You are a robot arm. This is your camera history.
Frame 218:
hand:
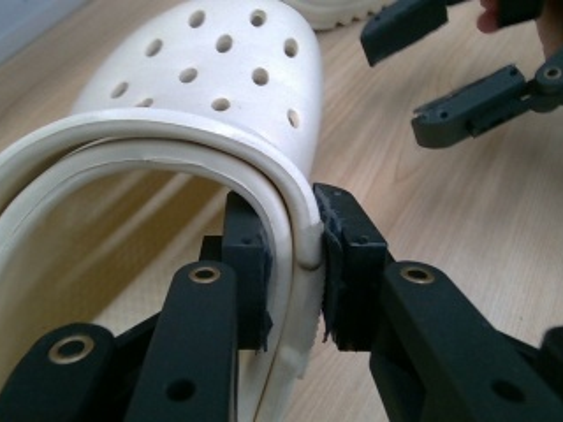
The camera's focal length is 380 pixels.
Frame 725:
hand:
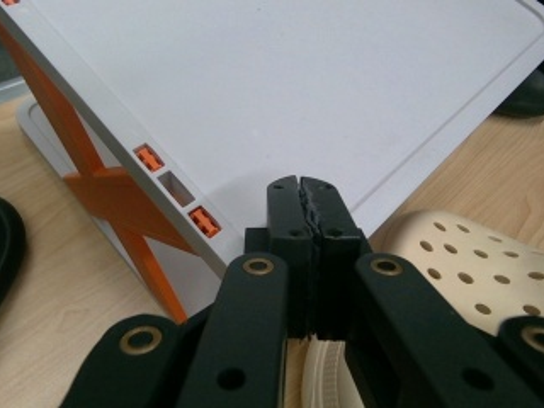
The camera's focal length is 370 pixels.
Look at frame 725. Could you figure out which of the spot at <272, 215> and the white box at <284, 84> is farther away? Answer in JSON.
{"result": "white box at <284, 84>"}
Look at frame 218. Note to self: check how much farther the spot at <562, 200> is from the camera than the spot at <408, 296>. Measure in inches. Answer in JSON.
{"result_in": 7.5}
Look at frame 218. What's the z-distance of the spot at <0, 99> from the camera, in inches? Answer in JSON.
{"result_in": 6.9}
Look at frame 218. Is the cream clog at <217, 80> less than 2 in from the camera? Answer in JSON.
{"result": false}
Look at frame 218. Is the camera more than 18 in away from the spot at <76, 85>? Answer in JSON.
{"result": false}
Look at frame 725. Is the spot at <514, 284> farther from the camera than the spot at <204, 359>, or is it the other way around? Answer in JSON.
{"result": "spot at <514, 284>"}
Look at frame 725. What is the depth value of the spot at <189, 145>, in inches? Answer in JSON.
{"result_in": 4.6}
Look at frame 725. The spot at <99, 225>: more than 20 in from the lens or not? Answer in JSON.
{"result": false}
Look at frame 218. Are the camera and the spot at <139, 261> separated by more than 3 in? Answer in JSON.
{"result": true}
